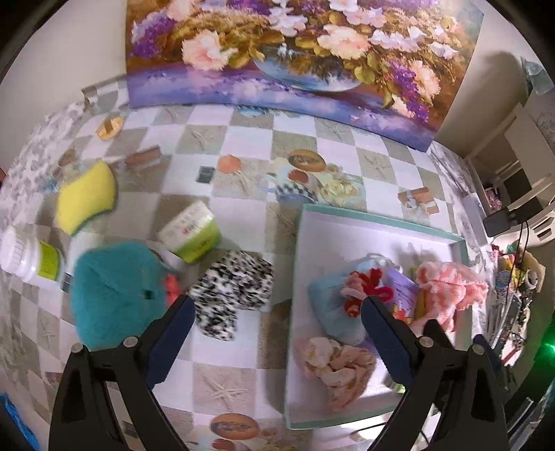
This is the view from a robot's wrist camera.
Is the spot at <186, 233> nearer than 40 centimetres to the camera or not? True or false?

true

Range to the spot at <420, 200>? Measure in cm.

29.2

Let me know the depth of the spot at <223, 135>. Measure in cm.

27.1

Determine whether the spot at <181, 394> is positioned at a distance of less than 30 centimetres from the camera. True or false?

true

